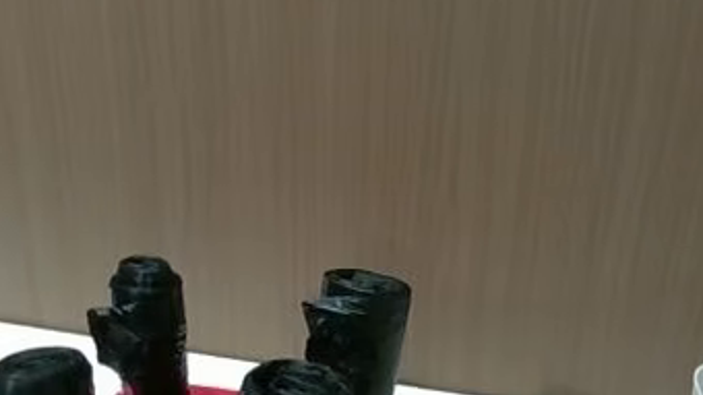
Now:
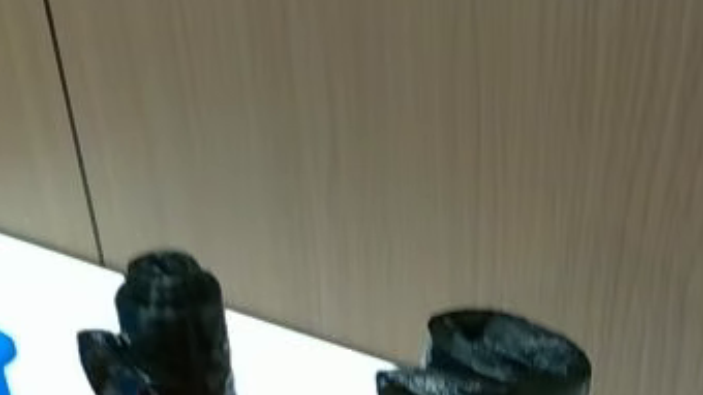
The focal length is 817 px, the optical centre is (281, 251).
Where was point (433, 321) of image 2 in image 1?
[324, 275]
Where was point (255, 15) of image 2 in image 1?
[127, 107]
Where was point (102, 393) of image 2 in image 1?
[101, 352]
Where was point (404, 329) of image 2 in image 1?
[242, 333]
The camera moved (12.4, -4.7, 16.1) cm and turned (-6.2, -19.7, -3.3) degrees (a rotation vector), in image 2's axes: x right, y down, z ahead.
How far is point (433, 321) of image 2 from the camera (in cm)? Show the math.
In image 1: (324, 275)
Lens distortion: small
Corrected for the turn = (324, 275) rotated by (6.2, 19.7, 3.3) degrees = (625, 195)
Parallax in x = 625 - 433 = 192 px
Pixels from centre = 625 - 281 = 344 px
Depth = (focal length · move right - pixels from centre · move ahead) / parallax = (817 · 12.4 - 344 · 16.1) / 192 = (10130.8 - 5538.4) / 192 = 4592.4 / 192 = 23.9 cm
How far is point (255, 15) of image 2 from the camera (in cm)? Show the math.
In image 1: (127, 107)
Lens distortion: small
Corrected for the turn = (127, 107) rotated by (6.2, 19.7, 3.3) degrees = (422, 13)
Parallax in x = 422 - 255 = 167 px
Pixels from centre = 422 - 281 = 141 px
Depth = (focal length · move right - pixels from centre · move ahead) / parallax = (817 · 12.4 - 141 · 16.1) / 167 = (10130.8 - 2270.1) / 167 = 7860.7 / 167 = 47.1 cm
